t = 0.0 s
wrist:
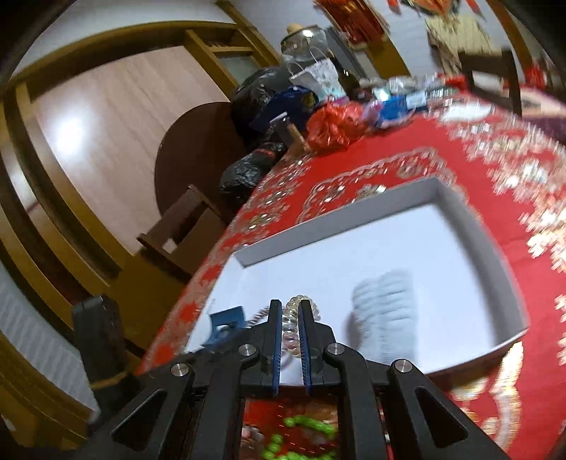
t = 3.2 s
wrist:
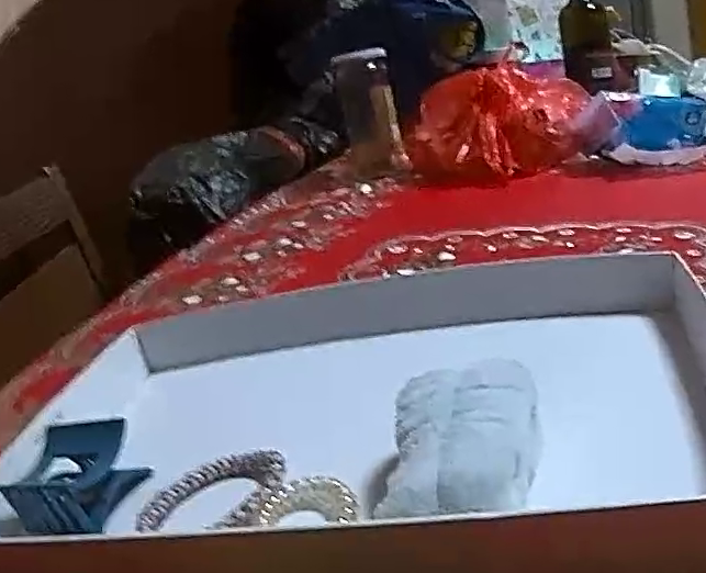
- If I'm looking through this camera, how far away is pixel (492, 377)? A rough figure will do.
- Approx. 0.23 metres.
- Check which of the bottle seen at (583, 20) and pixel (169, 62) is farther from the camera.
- Pixel (169, 62).
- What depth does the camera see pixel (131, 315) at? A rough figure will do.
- Approx. 0.61 metres.
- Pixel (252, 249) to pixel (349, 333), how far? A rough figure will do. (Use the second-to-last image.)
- Approx. 0.22 metres.
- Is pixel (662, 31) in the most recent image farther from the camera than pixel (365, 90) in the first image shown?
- Yes.
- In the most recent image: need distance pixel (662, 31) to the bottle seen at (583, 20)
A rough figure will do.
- Approx. 1.85 metres.
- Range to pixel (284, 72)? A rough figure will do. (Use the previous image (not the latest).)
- Approx. 1.07 metres.
